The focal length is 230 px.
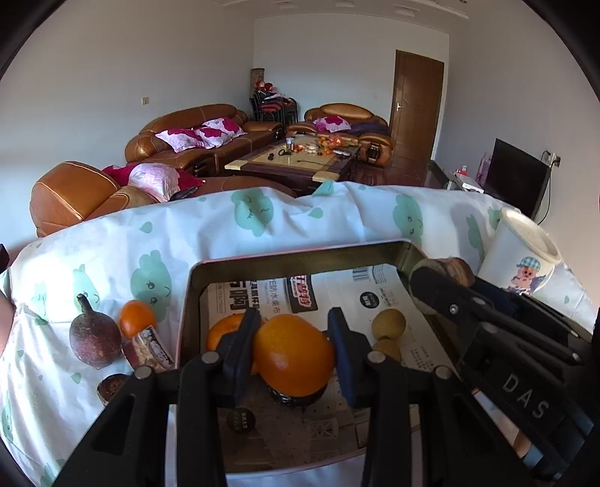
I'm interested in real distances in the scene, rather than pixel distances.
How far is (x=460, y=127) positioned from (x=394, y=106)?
132.4 cm

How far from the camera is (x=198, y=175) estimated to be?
182.4 centimetres

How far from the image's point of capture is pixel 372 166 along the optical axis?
116.60 inches

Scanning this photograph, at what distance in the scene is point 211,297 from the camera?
0.616 feet

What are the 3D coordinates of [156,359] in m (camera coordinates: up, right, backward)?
(-0.071, -0.094, -0.127)

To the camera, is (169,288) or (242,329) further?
(169,288)

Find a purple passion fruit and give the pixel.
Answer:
(94, 339)

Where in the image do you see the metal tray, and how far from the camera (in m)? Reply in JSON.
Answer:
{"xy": [300, 259], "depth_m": 0.194}

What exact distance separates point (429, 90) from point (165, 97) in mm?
4148

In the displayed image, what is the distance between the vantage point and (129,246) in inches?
7.27

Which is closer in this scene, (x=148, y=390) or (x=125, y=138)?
(x=148, y=390)

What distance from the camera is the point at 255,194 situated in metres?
0.231

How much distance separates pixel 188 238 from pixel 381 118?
3.994m

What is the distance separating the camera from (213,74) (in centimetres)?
252.7

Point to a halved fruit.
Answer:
[113,388]

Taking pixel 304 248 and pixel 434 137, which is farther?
pixel 434 137

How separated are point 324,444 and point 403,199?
0.251 meters

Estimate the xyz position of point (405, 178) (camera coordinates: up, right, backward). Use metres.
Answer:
(1.117, 1.627, -2.893)

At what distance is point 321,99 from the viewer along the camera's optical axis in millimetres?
3410

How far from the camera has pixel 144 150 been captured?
68.74 inches
